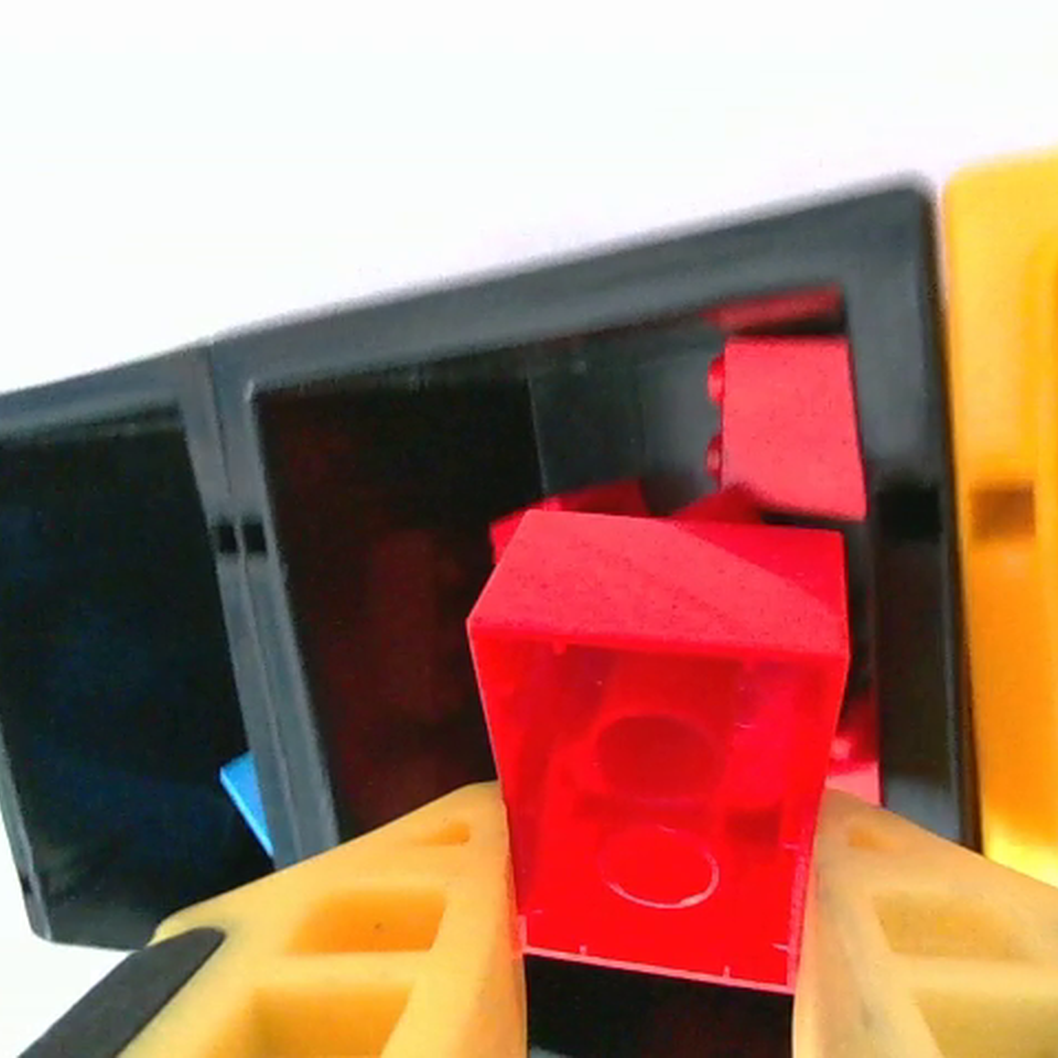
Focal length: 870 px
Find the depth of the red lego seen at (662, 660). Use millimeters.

70 mm

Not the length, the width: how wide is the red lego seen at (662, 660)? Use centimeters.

2.9 cm

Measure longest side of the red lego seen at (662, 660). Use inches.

1.7 in

